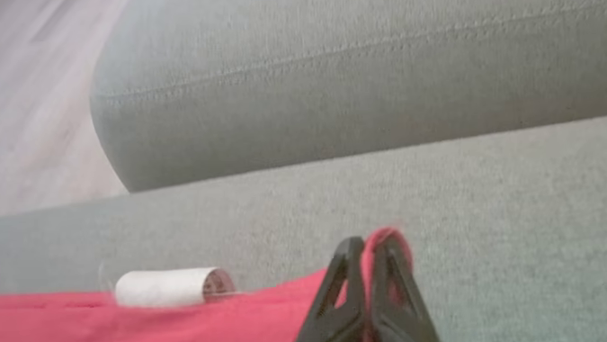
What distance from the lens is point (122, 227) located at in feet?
0.843

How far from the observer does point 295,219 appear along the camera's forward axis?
0.685 ft

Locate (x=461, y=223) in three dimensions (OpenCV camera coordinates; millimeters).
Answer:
(64, 21, 172)

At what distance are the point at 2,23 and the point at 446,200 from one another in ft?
7.008

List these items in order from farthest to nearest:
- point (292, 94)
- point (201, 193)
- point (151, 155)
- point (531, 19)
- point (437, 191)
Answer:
point (151, 155)
point (292, 94)
point (531, 19)
point (201, 193)
point (437, 191)

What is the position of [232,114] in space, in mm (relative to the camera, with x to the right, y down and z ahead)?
(-58, -47, 391)

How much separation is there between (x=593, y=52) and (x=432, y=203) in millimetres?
203

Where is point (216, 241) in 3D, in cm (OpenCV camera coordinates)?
(-4.1, 3.4, 21.5)

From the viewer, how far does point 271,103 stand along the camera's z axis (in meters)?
0.376

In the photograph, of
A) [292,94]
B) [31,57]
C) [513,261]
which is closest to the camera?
[513,261]

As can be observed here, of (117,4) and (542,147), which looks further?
(117,4)

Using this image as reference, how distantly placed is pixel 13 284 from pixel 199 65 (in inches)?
8.72

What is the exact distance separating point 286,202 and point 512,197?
0.350 ft

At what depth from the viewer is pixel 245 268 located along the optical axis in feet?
0.636

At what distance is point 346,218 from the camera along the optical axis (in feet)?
0.648

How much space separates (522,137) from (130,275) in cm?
19.2

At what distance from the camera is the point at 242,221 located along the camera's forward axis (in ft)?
0.730

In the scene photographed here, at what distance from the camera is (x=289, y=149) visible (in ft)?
1.272

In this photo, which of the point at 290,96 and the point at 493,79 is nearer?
the point at 493,79

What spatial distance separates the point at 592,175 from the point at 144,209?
0.758 feet

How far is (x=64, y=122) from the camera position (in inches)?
45.98

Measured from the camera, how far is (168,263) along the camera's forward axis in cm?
21.4

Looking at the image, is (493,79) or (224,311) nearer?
(224,311)
